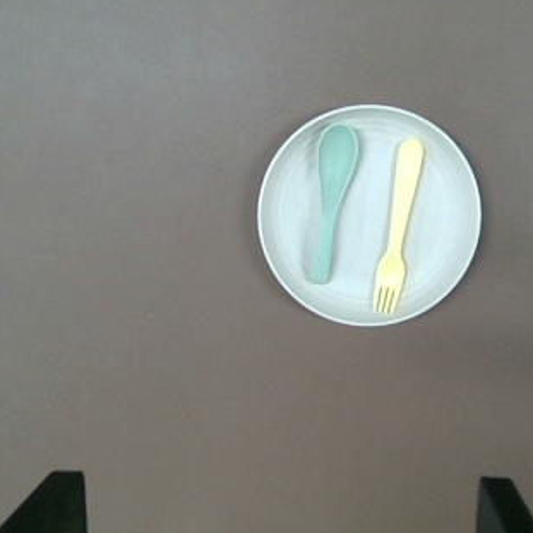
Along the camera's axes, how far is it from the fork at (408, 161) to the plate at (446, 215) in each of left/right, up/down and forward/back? 0.036 m to the right, 0.047 m down, 0.012 m forward.
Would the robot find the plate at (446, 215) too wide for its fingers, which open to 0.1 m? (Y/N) Y.
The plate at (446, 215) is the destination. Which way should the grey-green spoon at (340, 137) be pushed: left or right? Right.
